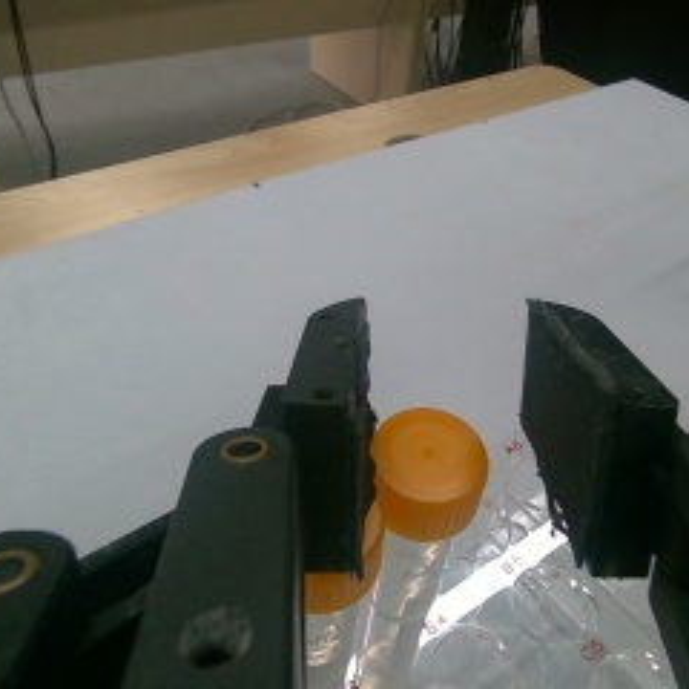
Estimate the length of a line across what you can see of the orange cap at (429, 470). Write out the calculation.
Actual span ≈ 2.2 cm
Endpoints: (429, 409), (429, 541)
Span in pixels = 541 - 409 = 132 px
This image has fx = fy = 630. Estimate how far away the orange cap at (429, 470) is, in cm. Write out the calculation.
Depth = focal length * actual span / span in pixels = 630 * 2.2 / 132 = 10.5 cm
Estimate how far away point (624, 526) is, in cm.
8.1
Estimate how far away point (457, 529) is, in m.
0.10
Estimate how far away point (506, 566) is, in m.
0.22
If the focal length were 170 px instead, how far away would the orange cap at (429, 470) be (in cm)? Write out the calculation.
Depth = focal length * actual span / span in pixels = 170 * 2.2 / 132 = 2.8 cm
